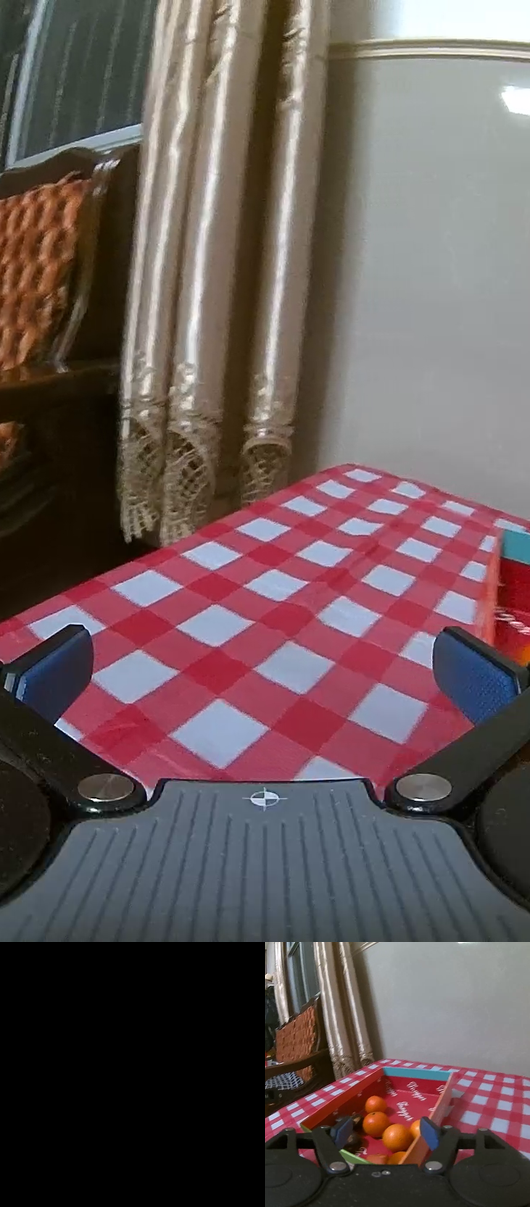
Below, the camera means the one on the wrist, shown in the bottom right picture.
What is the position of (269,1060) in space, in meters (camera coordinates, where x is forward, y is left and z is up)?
(1.716, 1.751, 0.222)

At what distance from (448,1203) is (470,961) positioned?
53.1 centimetres

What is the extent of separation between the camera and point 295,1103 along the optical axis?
0.385 metres

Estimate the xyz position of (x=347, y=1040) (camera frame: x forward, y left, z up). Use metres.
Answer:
(0.663, 0.215, 0.147)

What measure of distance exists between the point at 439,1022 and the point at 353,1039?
1.236ft

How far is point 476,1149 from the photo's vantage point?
6.5cm

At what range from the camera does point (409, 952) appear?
0.461m

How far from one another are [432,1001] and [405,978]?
139mm

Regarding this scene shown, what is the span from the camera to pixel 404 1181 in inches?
1.90

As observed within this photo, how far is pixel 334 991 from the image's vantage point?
0.583 m

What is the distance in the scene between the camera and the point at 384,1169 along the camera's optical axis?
0.054 m

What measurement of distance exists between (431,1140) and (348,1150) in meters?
0.162

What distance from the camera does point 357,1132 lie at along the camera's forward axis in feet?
0.829

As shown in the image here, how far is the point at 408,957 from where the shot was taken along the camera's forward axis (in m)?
0.473

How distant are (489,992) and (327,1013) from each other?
633 mm

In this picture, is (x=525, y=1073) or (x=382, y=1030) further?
(x=382, y=1030)

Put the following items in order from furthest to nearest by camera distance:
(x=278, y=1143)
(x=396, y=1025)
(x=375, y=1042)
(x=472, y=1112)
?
(x=375, y=1042), (x=396, y=1025), (x=472, y=1112), (x=278, y=1143)

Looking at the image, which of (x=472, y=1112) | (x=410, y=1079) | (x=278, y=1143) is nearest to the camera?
(x=278, y=1143)

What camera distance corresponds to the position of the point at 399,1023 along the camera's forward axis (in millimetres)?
616

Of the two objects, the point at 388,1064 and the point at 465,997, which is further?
the point at 388,1064

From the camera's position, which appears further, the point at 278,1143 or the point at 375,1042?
the point at 375,1042

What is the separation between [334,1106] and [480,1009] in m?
0.453

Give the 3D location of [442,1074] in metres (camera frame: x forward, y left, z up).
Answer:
(0.313, -0.089, 0.001)
